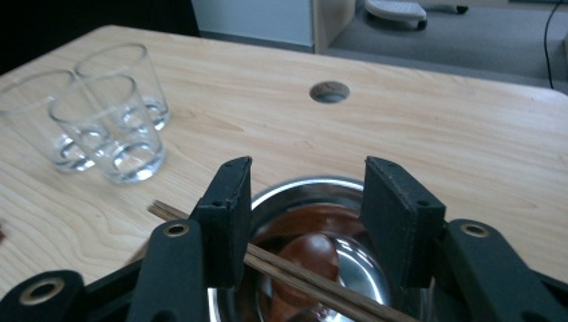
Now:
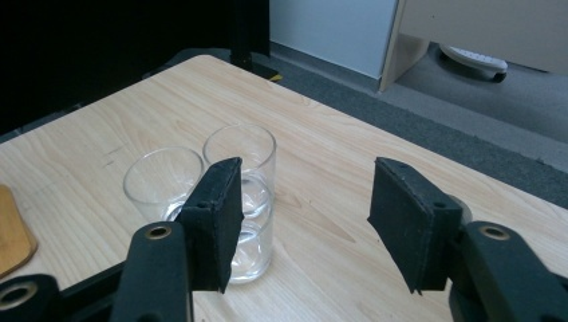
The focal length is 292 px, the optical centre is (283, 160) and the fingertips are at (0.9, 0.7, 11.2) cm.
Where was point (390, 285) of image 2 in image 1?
[273, 153]
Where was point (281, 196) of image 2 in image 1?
[177, 113]
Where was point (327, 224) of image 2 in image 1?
[218, 124]
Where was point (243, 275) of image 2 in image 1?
[136, 176]
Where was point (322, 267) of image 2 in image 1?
[212, 154]
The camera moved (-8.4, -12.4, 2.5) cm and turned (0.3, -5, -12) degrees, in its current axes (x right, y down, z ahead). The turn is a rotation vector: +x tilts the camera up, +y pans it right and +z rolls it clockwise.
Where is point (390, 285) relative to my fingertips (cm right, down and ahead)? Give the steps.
Match in image 1: (273, 153)
Lens distortion: small
Corrected for the turn = (273, 153) rotated by (-0.3, 5, 12) degrees = (300, 155)
Disparity in y = 155 − 285 = -130 px
Pixels from centre = 155 − 160 = -5 px
Depth = (focal length × move down − pixels from centre × move ahead) / disparity = (292 × (-12.4) − (-5) × 2.5) / (-130) = (-3620.8 − (-12.5)) / (-130) = -3608.3 / (-130) = 27.8 cm
Right of the camera = (x − centre x) × depth / focal length = (390 − 283) × 27.8 / 292 = 10.2 cm
Down from the camera = (y − centre y) × depth / focal length = (285 − 160) × 27.8 / 292 = 11.9 cm
Offset = (right, down, depth) − fingertips = (10.2, 11.9, 27.8) − (0.9, 0.7, 11.2) = (9.3, 11.2, 16.6) cm
Would the fingertips close on that exact spot? no
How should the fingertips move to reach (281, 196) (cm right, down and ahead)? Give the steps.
Match in image 1: (177, 113)
Lens distortion: small
Corrected for the turn = (177, 113) rotated by (-0.3, 5, 12) degrees = (216, 98)
Disparity in y = 98 − 196 = -98 px
Pixels from centre = 98 − 160 = -62 px
Depth = (focal length × move down − pixels from centre × move ahead) / disparity = (292 × (-12.4) − (-62) × 2.5) / (-98) = (-3620.8 − (-155)) / (-98) = -3465.8 / (-98) = 35.4 cm
Right of the camera ≈ -0.1 cm
Down from the camera ≈ 4.3 cm
Offset = (right, down, depth) − fingertips = (-0.1, 4.3, 35.4) − (0.9, 0.7, 11.2) = (-1.0, 3.6, 24.2) cm
Would the fingertips close on that exact spot? no
